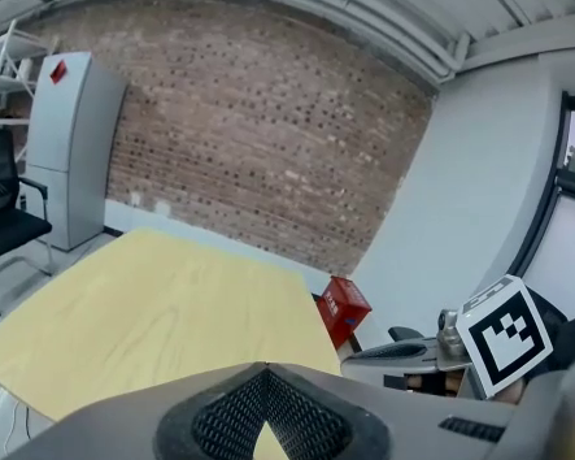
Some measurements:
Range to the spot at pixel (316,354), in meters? 0.336
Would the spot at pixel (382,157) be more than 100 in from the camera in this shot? No.
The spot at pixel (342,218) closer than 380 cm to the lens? Yes.
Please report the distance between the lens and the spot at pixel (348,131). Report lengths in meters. 1.582
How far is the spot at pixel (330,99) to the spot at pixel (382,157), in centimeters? 65.2
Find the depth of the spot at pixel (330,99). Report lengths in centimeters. 148.8
